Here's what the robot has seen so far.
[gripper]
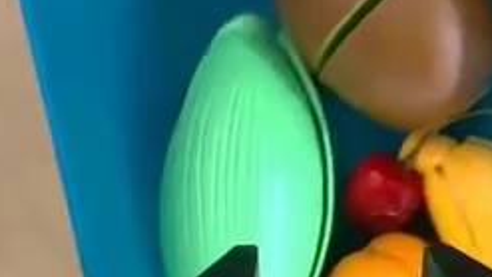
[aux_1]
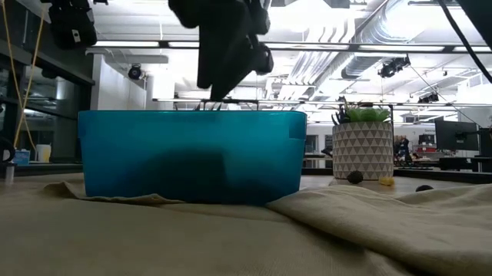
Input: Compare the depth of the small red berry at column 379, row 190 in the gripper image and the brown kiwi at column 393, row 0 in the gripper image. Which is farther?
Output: The small red berry
